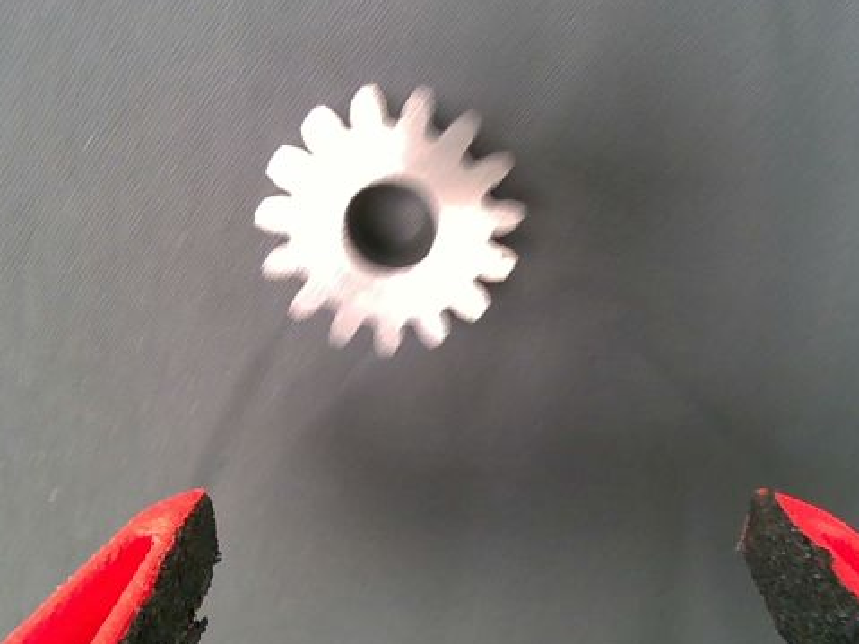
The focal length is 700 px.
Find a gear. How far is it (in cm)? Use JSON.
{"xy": [402, 151], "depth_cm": 10.8}
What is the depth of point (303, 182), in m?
0.108
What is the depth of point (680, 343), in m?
0.145
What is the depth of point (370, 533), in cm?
15.5
